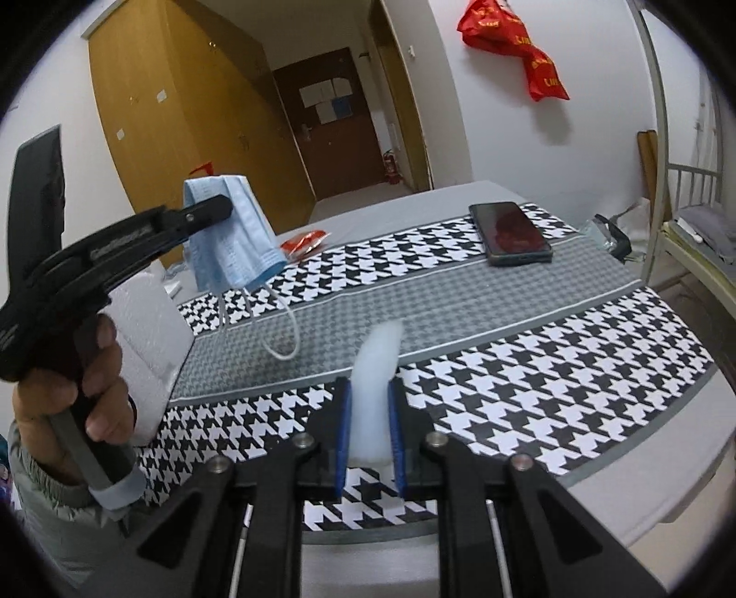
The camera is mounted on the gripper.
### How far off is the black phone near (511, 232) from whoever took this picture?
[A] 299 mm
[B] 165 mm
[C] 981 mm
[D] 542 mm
A

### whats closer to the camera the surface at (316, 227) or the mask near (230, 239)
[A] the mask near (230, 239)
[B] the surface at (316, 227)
A

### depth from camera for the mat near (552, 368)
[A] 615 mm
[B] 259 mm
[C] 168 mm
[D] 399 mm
C

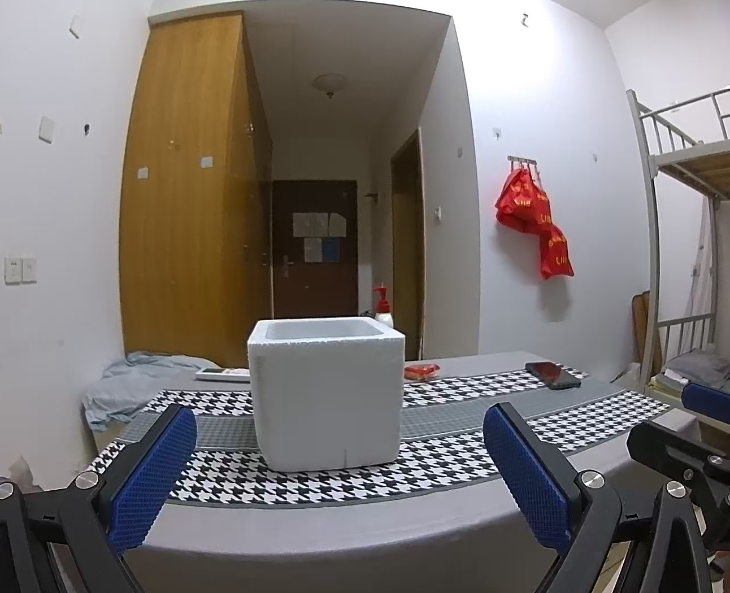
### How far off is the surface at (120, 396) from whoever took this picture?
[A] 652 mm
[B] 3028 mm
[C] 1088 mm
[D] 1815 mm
C

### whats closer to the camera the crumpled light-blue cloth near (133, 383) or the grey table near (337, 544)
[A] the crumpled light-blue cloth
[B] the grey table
B

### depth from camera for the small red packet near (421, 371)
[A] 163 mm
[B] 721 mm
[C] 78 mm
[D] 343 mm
B

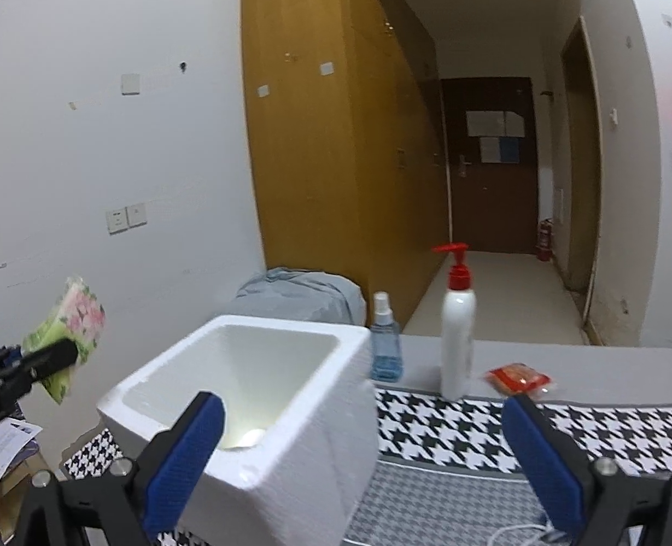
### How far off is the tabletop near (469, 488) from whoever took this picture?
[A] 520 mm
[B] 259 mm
B

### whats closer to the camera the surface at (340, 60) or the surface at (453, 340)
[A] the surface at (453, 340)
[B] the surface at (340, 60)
A

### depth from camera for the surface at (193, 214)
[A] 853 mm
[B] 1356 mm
B

